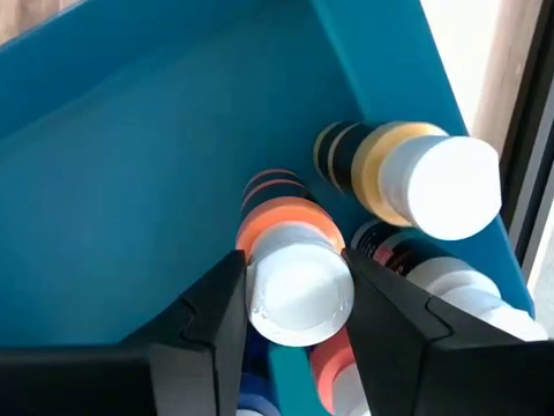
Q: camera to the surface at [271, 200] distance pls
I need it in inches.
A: roughly 4.8 in
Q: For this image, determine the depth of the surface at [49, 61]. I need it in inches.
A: roughly 5.1 in
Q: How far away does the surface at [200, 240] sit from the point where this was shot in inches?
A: roughly 7.8 in
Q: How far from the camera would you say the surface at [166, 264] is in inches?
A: roughly 7.8 in
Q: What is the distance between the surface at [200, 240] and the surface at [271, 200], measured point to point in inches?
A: roughly 3.4 in
